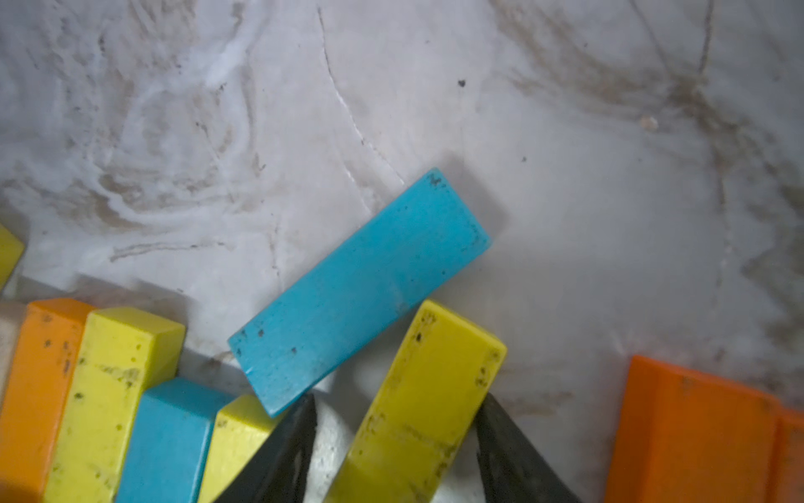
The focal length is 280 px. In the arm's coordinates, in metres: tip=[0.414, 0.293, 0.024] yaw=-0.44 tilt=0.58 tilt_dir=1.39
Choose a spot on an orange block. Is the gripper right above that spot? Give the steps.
Orange block: at (704, 434)
Going straight down, the gripper lands at: (398, 410)
Error right in the picture: about 0.085 m
Error up in the picture: about 0.002 m
Picture right, in the arm's axes = (cos(yaw), sin(yaw)) = (cos(-0.44), sin(-0.44)) = (0.905, -0.426)
Picture up, in the arm's axes = (-sin(yaw), cos(yaw)) = (0.426, 0.905)
Move = error right * picture right + error up * picture up = 0.085 * (0.905, -0.426) + 0.002 * (0.426, 0.905) = (0.078, -0.034) m
Target = tip + move = (0.414, 0.293) + (0.078, -0.034) = (0.492, 0.259) m
Length of the move = sqrt(0.078^2 + (-0.034)^2) = 0.085 m
Lined up (within 0.02 m)? 0.085 >= 0.02, so no
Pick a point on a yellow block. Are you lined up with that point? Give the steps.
Yellow block: at (426, 392)
Going straight down, the gripper lands at: (398, 410)
Error right in the picture: about 0.010 m
Error up in the picture: about 0.010 m
Picture right, in the arm's axes = (cos(yaw), sin(yaw)) = (cos(-0.44), sin(-0.44)) = (0.905, -0.426)
Picture up, in the arm's axes = (-sin(yaw), cos(yaw)) = (0.426, 0.905)
Move = error right * picture right + error up * picture up = 0.010 * (0.905, -0.426) + 0.010 * (0.426, 0.905) = (0.013, 0.005) m
Target = tip + move = (0.414, 0.293) + (0.013, 0.005) = (0.427, 0.298) m
Length of the move = sqrt(0.013^2 + 0.005^2) = 0.014 m
Lined up (within 0.02 m)? 0.014 < 0.02, so yes
